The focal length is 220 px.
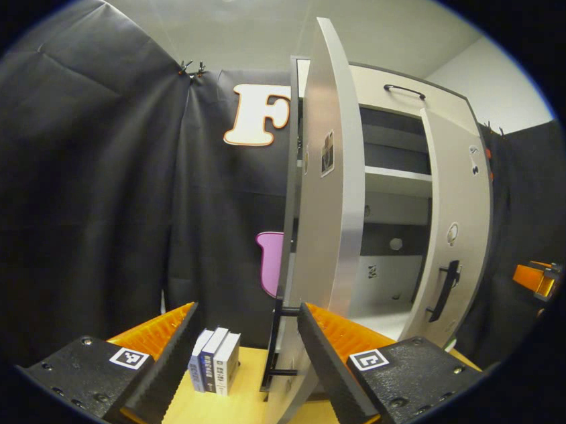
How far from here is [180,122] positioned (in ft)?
1.997

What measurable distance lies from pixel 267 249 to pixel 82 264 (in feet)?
1.713

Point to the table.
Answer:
[227, 416]

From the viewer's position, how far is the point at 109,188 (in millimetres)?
342

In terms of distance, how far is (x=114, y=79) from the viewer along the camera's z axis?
0.922 feet

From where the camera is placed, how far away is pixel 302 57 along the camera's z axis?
367 millimetres

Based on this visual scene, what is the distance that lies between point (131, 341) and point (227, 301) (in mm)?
664

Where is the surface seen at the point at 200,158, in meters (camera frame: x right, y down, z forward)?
(-0.268, -0.203, 0.647)

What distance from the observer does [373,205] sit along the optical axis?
63.4cm

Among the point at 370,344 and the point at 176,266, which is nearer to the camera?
the point at 370,344

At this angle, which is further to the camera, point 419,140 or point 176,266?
point 176,266

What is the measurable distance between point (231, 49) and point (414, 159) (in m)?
1.734

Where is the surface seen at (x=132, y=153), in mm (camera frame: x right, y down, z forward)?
(-355, -164, 402)

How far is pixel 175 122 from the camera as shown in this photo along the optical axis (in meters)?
0.584

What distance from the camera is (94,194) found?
0.985 feet

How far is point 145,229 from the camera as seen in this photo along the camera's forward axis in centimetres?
47.0

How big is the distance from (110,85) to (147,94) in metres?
0.147

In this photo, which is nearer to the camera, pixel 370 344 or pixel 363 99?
pixel 370 344
